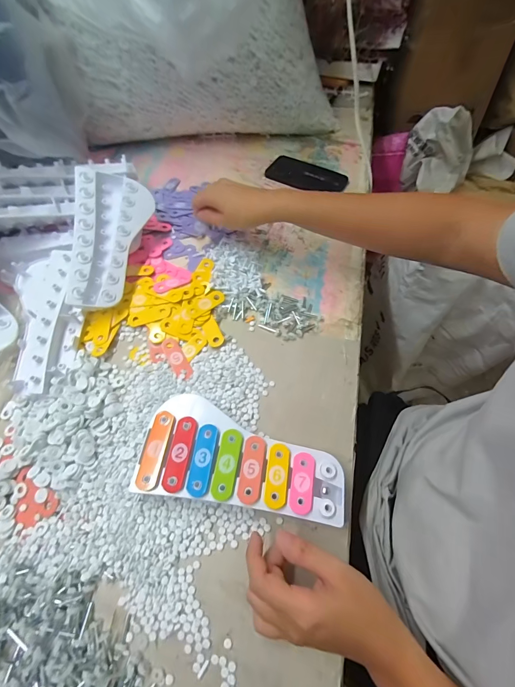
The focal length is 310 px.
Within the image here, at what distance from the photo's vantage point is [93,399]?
40.6 centimetres

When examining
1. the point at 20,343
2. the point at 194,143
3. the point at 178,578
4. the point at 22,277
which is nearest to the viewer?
the point at 178,578

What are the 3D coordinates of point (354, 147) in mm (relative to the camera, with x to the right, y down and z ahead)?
(228, -459, 734)

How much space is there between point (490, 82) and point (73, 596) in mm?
1557

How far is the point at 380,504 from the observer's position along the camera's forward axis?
1.316 ft

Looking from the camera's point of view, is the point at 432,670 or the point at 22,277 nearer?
the point at 432,670

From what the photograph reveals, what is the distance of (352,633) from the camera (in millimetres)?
256

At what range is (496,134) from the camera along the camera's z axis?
1.088 meters

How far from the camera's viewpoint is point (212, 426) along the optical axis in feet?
1.196

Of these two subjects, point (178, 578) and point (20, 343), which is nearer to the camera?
point (178, 578)

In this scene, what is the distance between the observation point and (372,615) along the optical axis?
271mm

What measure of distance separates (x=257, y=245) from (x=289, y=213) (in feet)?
0.423

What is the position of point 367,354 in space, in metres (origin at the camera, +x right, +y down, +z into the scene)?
(0.331, 0.033, 0.942)

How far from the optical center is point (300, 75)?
63.2 centimetres

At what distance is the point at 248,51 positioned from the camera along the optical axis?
1.856ft

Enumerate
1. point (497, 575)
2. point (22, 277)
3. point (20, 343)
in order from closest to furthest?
point (497, 575), point (20, 343), point (22, 277)

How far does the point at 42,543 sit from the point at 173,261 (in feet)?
1.390

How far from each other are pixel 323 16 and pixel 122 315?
95.9 cm

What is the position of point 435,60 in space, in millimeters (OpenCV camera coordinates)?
(490, -779, 863)

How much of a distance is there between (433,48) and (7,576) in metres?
1.347

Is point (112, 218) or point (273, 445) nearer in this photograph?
point (273, 445)

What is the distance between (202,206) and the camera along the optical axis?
48.5 centimetres

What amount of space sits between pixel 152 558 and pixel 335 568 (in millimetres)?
190
